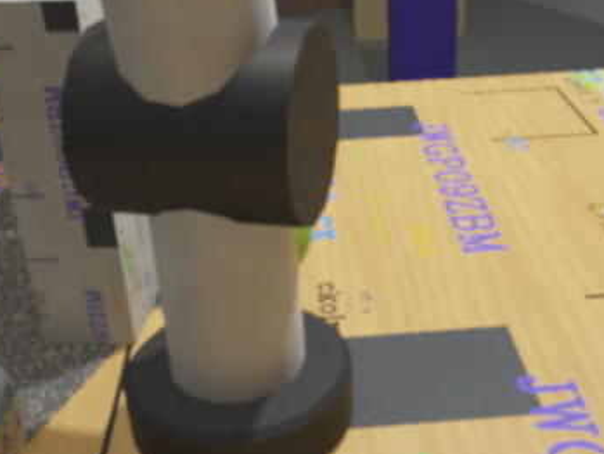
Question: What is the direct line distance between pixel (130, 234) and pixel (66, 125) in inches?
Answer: 6.2in.

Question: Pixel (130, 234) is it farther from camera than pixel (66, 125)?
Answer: Yes.

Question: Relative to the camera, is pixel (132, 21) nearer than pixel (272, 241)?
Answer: Yes.

